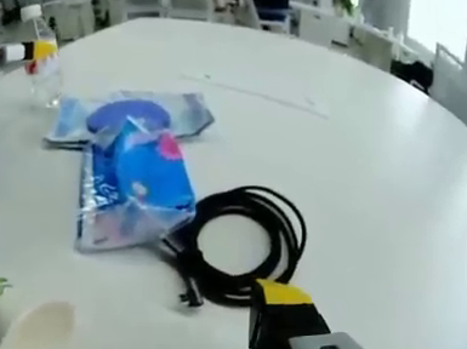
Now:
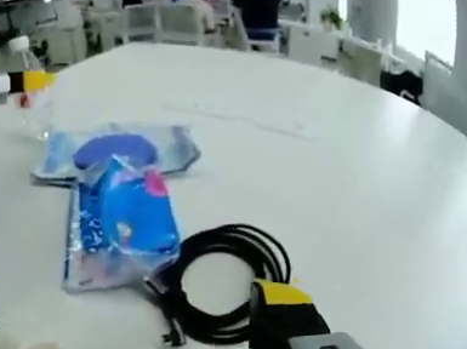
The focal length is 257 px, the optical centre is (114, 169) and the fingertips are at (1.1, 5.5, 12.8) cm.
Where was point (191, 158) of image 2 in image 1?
[205, 123]
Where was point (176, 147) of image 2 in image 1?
[190, 113]
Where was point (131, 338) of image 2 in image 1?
[146, 298]
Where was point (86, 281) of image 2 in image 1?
[101, 240]
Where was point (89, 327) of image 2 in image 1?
[102, 287]
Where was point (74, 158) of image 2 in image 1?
[87, 121]
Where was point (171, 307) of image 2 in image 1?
[187, 267]
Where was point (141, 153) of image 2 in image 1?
[155, 117]
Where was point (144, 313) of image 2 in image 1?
[160, 273]
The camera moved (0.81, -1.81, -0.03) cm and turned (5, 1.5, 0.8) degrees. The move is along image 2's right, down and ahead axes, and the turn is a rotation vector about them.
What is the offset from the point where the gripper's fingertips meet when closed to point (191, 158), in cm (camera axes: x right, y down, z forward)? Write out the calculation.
Match in image 1: (205, 123)
Lens distortion: too large to triangulate
Depth by eye ≈ 29.5 cm
Right of the camera ≈ 9.2 cm
Down from the camera ≈ -1.3 cm
Offset = (right, down, depth) − fingertips = (9.2, -1.3, 29.5) − (1.1, 5.5, 12.8) = (8.1, -6.8, 16.7) cm
Between the fingers? no
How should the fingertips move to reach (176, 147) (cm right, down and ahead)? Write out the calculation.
Match in image 1: (190, 113)
Lens distortion: too large to triangulate
Depth by eye ≈ 33.1 cm
Right of the camera ≈ 8.2 cm
Down from the camera ≈ -2.9 cm
Offset = (right, down, depth) − fingertips = (8.2, -2.9, 33.1) − (1.1, 5.5, 12.8) = (7.1, -8.4, 20.3) cm
Between the fingers? no
